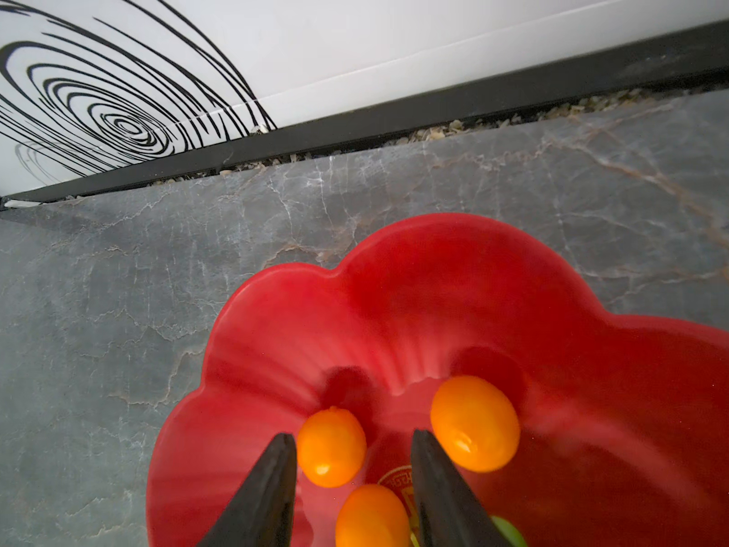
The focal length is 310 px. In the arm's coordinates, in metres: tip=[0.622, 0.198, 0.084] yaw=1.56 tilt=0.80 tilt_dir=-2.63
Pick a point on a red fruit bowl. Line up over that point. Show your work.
Red fruit bowl: pixel (657, 407)
Where the gripper would land: (406, 407)
Gap right in the picture ≈ 0.084 m
Gap up in the picture ≈ 0.012 m
Picture right, in the arm's axes = (cos(yaw), sin(yaw)) = (cos(1.56), sin(1.56)) = (0.011, 1.000)
Picture up, in the arm's axes = (-sin(yaw), cos(yaw)) = (-1.000, 0.011)
Move = gap right * picture right + gap up * picture up = 0.084 * (0.011, 1.000) + 0.012 * (-1.000, 0.011) = (-0.011, 0.084) m
New position = tip + move = (0.622, 0.198) + (-0.011, 0.084) = (0.611, 0.282) m
Length of the move = sqrt((-0.011)^2 + 0.084^2) = 0.085 m
Lined up before moving (within 0.02 m)? 0.085 >= 0.02, so no
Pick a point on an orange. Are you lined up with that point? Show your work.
Orange: pixel (474, 420)
Where the gripper would land: (406, 407)
Gap right in the picture ≈ 0.033 m
Gap up in the picture ≈ 0.003 m
Picture right, in the arm's axes = (cos(yaw), sin(yaw)) = (cos(1.56), sin(1.56)) = (0.011, 1.000)
Picture up, in the arm's axes = (-sin(yaw), cos(yaw)) = (-1.000, 0.011)
Move = gap right * picture right + gap up * picture up = 0.033 * (0.011, 1.000) + 0.003 * (-1.000, 0.011) = (-0.003, 0.033) m
New position = tip + move = (0.622, 0.198) + (-0.003, 0.033) = (0.619, 0.231) m
Length of the move = sqrt((-0.003)^2 + 0.033^2) = 0.033 m
Lined up (within 0.02 m)? 0.033 >= 0.02, so no
